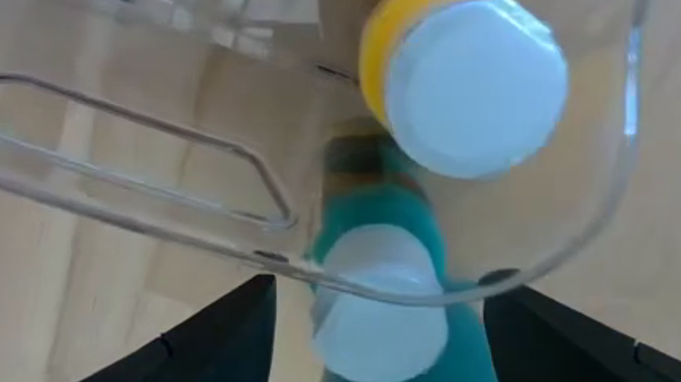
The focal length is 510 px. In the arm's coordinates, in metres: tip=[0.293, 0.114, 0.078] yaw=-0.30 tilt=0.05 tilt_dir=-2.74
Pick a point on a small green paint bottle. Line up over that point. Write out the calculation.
Small green paint bottle: pixel (365, 313)
Where the gripper would land: (379, 297)
Offset right in the picture ~ -0.003 m
Offset up in the picture ~ 0.004 m
Picture right, in the arm's axes = (cos(yaw), sin(yaw)) = (cos(-0.30), sin(-0.30)) = (0.955, -0.296)
Picture up, in the arm's axes = (-sin(yaw), cos(yaw)) = (0.296, 0.955)
Move = offset right * picture right + offset up * picture up = -0.003 * (0.955, -0.296) + 0.004 * (0.296, 0.955) = (-0.002, 0.005) m
Goal = tip + move = (0.293, 0.114) + (-0.002, 0.005) = (0.291, 0.119) m
Length of the move = sqrt((-0.002)**2 + 0.005**2) = 0.005 m
Already lined up (within 0.02 m)? 0.005 < 0.02, so yes
